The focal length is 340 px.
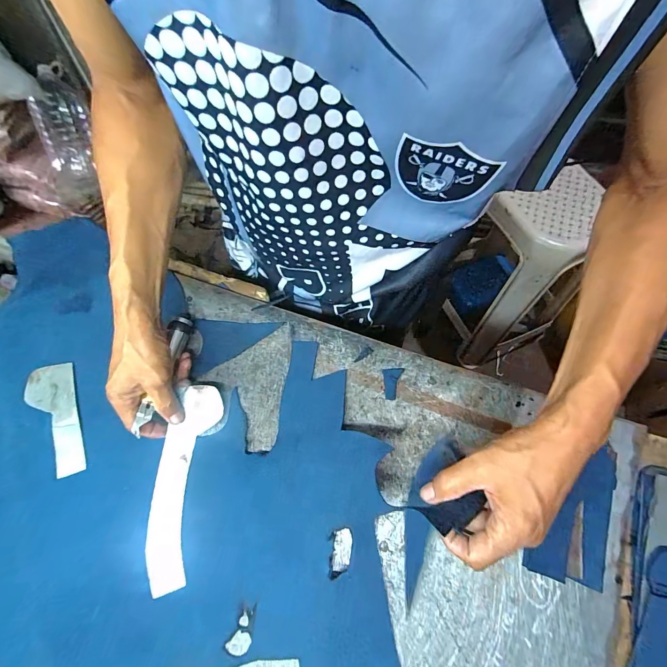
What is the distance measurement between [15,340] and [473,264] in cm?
124.7

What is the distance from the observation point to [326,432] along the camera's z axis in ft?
1.269

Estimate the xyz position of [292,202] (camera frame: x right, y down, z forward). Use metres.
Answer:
(-0.033, -0.105, 0.274)

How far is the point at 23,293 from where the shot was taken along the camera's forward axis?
480 mm

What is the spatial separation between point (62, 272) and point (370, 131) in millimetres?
468

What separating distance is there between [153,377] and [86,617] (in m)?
0.257

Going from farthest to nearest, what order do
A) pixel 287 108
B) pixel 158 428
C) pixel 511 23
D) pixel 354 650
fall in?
pixel 158 428
pixel 354 650
pixel 287 108
pixel 511 23

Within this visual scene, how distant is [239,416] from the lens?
0.410 m

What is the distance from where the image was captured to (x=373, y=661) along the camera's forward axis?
324 millimetres

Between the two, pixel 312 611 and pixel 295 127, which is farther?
pixel 312 611

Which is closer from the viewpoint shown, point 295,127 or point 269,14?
point 269,14

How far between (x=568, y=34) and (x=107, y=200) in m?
0.380

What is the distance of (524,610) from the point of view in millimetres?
334

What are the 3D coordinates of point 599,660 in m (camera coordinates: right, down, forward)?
(0.245, 0.301, 0.315)

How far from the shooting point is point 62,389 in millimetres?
425

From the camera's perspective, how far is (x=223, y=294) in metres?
0.458

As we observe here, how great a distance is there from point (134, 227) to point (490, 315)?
1.018 meters

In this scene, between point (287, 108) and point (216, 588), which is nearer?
point (287, 108)

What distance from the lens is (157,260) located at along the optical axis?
372 millimetres

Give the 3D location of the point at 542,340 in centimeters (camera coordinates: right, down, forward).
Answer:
(78.3, 2.5, 128.2)

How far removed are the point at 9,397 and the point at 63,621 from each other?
264 millimetres

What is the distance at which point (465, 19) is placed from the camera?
15.6cm

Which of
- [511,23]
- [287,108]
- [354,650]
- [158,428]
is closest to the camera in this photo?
[511,23]
